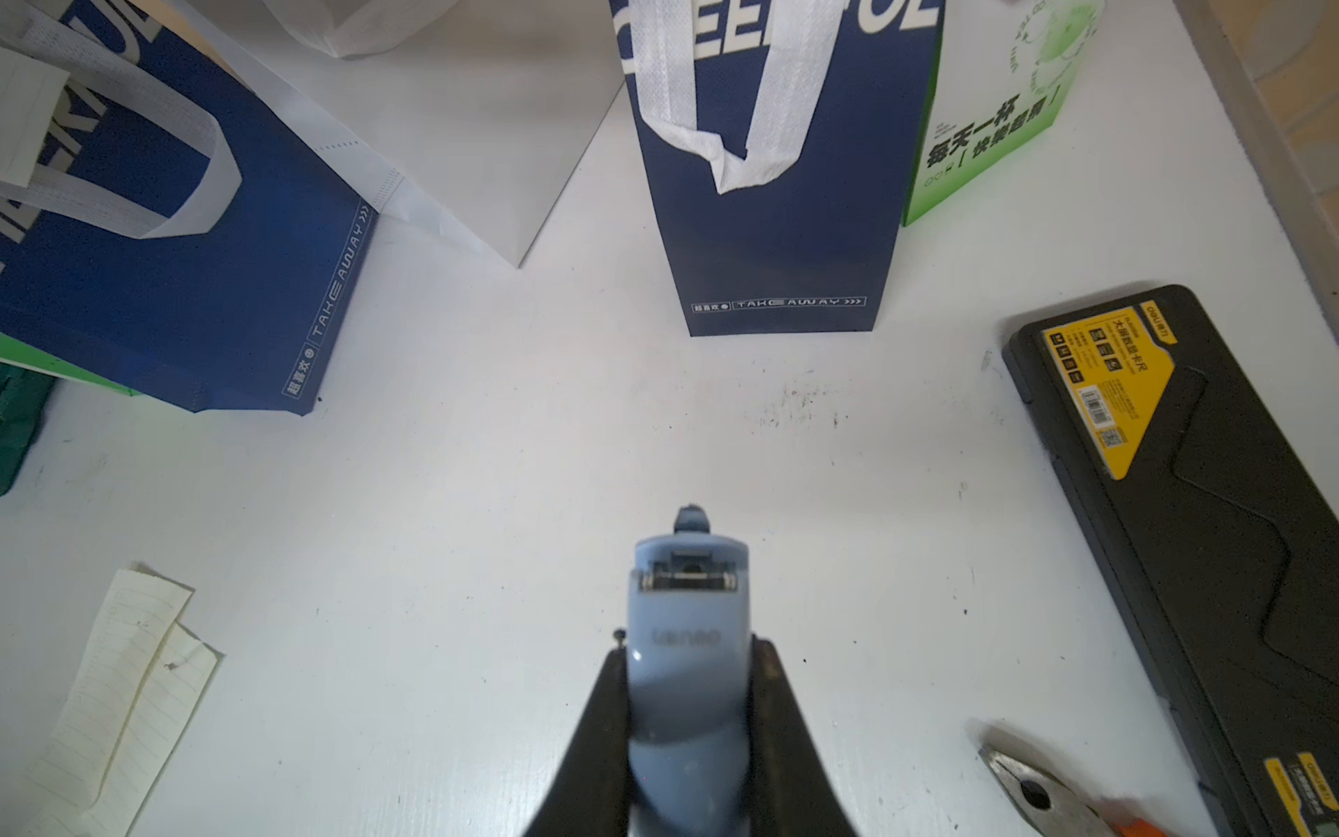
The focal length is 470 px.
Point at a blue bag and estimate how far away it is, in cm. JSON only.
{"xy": [778, 228], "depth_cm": 24.9}
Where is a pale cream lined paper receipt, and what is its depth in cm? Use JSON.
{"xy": [146, 667], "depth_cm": 34.4}
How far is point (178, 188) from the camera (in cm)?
30.5
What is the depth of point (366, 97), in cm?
29.4
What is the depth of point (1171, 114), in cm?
31.5
